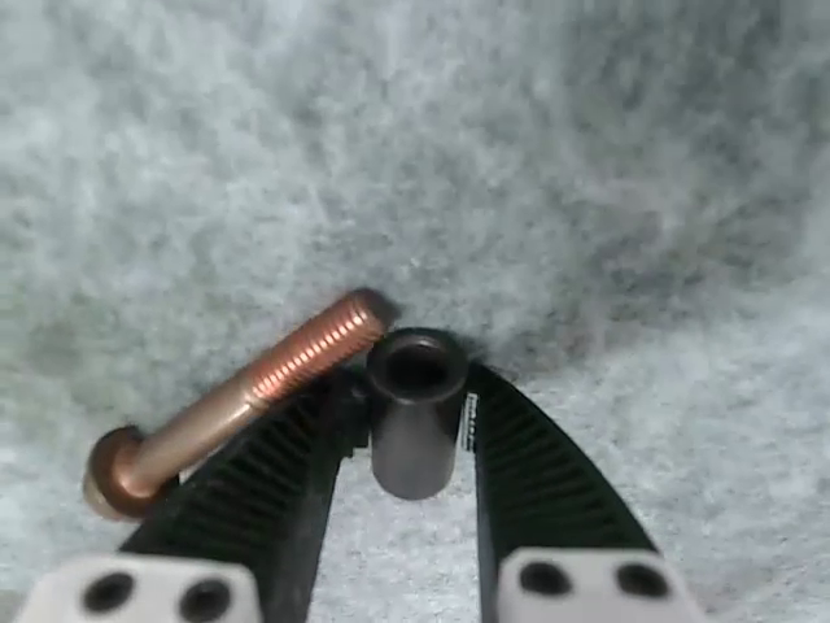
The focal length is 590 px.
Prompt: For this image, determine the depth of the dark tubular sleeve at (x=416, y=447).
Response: 0.105 metres or so.

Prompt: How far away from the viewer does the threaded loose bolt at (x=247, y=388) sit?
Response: Roughly 0.110 metres.

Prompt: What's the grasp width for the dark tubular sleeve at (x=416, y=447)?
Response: Close to 0.015 metres.

